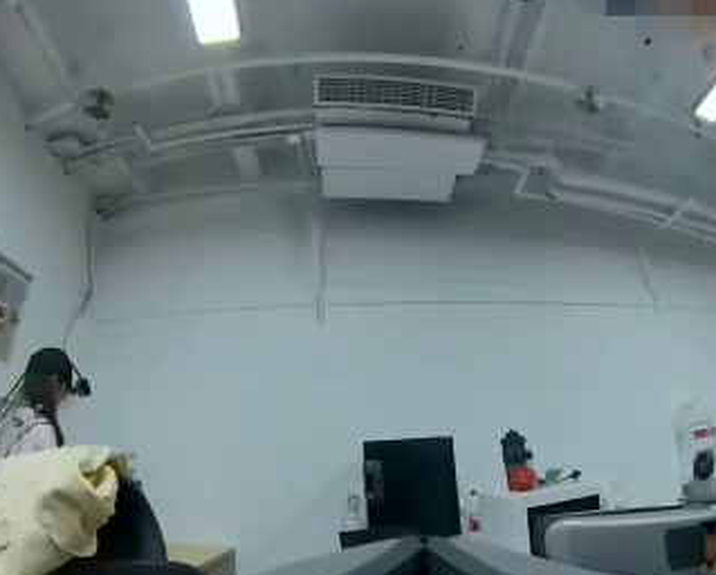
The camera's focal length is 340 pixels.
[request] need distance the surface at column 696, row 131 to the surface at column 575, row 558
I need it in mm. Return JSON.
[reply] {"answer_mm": 3063}
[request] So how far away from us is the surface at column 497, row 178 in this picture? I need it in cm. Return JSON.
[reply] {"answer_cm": 273.2}
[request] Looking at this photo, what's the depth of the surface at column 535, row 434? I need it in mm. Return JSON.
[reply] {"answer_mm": 1765}
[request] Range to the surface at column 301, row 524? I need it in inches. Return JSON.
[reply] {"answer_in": 63.1}
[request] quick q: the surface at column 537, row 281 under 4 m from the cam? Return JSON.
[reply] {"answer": true}
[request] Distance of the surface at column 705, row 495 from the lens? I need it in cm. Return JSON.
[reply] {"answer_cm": 10.3}
